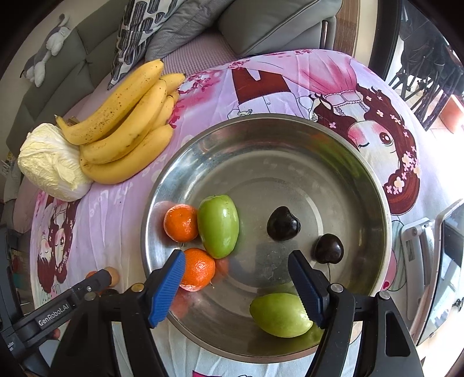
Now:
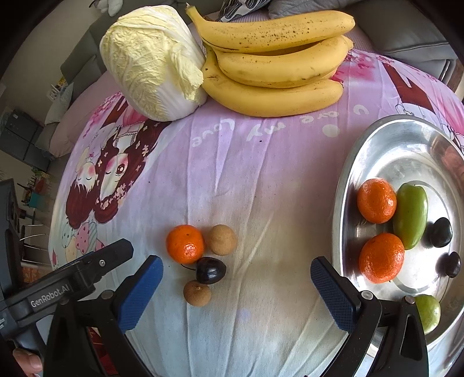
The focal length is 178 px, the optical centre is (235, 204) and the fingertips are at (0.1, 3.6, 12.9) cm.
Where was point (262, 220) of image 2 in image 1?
[126, 258]
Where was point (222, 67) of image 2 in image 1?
[85, 158]
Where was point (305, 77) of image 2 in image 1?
[128, 143]
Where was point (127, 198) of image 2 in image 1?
[69, 261]
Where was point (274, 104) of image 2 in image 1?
[122, 170]
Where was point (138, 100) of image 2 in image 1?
[52, 194]
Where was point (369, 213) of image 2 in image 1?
[170, 237]
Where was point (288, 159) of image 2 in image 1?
[132, 211]
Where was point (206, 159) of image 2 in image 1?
[97, 225]
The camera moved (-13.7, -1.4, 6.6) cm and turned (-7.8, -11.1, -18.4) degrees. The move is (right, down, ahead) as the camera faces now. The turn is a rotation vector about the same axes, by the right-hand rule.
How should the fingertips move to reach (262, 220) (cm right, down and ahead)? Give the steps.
Match in image 1: (126, 258)
Lens distortion: too large to triangulate
Depth ~ 15.7 cm
Right of the camera = (x - centre x) * depth / focal length = (262 - 235) * 15.7 / 178 = 2.4 cm
Down from the camera = (y - centre y) * depth / focal length = (220 - 204) * 15.7 / 178 = 1.4 cm
From the fingertips = (right, down, depth) - fingertips = (2.4, 1.4, 15.7) - (0.1, 3.6, 12.9) = (2.3, -2.2, 2.8) cm
Between the fingers? no
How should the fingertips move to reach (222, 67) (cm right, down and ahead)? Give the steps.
Match in image 1: (85, 158)
Lens distortion: too large to triangulate
Depth ~ 14.7 cm
Right of the camera ~ -1.4 cm
Down from the camera ~ -14.5 cm
From the fingertips = (right, down, depth) - fingertips = (-1.4, -14.5, 14.7) - (0.1, 3.6, 12.9) = (-1.5, -18.1, 1.8) cm
Between the fingers? no
